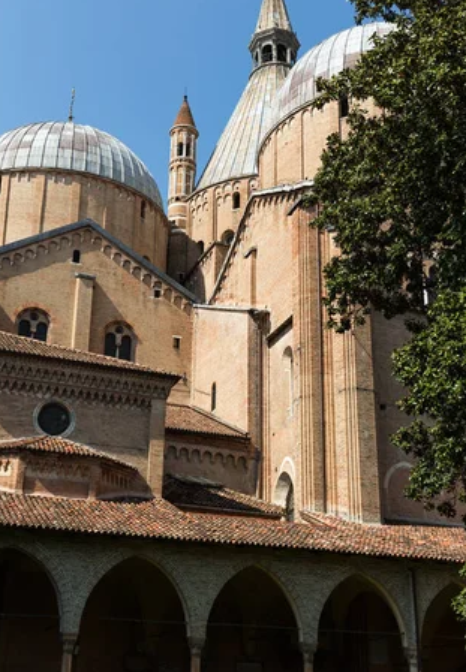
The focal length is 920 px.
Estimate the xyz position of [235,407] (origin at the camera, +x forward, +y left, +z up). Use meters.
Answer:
(27.70, -0.09, -2.18)

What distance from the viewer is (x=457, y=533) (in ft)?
74.5

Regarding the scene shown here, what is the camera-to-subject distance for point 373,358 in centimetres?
2498

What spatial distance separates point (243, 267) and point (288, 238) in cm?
318

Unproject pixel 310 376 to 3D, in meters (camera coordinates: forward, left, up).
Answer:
(24.51, -2.09, -1.08)

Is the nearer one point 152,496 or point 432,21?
point 432,21

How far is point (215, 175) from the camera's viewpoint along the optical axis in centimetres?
4456

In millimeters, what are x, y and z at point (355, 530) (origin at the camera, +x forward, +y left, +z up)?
(21664, -2914, -4619)

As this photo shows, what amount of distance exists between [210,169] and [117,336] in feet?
58.8

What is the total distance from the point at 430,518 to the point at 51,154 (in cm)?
2132

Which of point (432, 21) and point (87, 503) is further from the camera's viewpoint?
point (87, 503)

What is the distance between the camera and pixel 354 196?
16.9 metres

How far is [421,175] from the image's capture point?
50.2 ft

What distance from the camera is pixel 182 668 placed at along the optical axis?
21025 millimetres

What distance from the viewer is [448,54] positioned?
48.1 feet

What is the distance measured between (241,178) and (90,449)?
25024mm

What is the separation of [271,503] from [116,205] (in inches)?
642

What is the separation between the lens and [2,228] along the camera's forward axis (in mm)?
34942

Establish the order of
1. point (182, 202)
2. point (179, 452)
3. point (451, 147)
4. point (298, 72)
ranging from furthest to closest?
point (182, 202) > point (298, 72) > point (179, 452) > point (451, 147)

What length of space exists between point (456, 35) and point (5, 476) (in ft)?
41.0

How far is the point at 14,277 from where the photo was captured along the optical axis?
29.0m

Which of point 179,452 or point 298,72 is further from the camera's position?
point 298,72

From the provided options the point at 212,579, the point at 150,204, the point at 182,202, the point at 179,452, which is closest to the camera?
the point at 212,579
